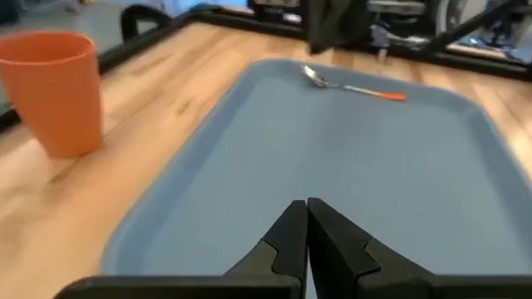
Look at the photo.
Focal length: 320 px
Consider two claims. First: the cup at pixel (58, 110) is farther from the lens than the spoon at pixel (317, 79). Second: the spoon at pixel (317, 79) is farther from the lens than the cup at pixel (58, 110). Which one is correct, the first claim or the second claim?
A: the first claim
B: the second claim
B
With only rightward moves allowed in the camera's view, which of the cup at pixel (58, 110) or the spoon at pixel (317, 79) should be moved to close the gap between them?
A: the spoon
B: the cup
B
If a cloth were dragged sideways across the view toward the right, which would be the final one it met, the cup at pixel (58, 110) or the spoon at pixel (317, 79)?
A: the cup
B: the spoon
B
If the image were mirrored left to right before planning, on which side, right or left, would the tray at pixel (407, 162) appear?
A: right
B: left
B
